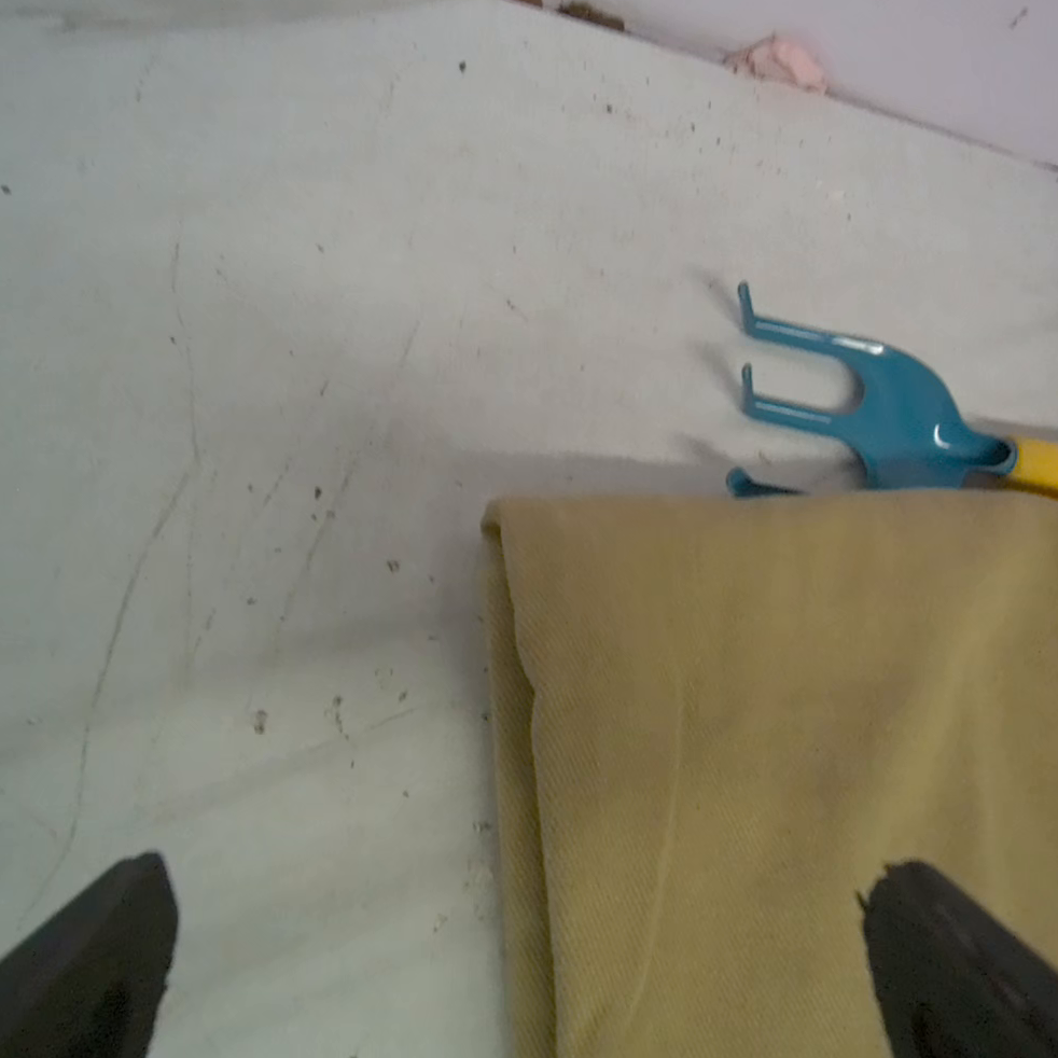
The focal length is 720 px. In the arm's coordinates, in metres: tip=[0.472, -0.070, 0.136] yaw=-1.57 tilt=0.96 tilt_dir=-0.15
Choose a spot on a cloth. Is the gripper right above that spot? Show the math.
Cloth: at (1003, 686)
Where the gripper would land: (450, 894)
Gap right in the image: about 0.167 m
Gap up in the image: about 0.053 m
Image right, in the arm's axes = (cos(yaw), sin(yaw)) = (cos(-1.57), sin(-1.57)) = (0.001, -1.000)
Image up, in the arm's axes = (-sin(yaw), cos(yaw)) = (1.000, 0.001)
Move = gap right * image right + gap up * image up = 0.167 * (0.001, -1.000) + 0.053 * (1.000, 0.001) = (0.053, -0.167) m
New position = tip + move = (0.472, -0.070) + (0.053, -0.167) = (0.525, -0.237) m
Length of the move = sqrt(0.053^2 + (-0.167)^2) = 0.175 m
Lined up (within 0.02 m)? 0.175 >= 0.02, so no
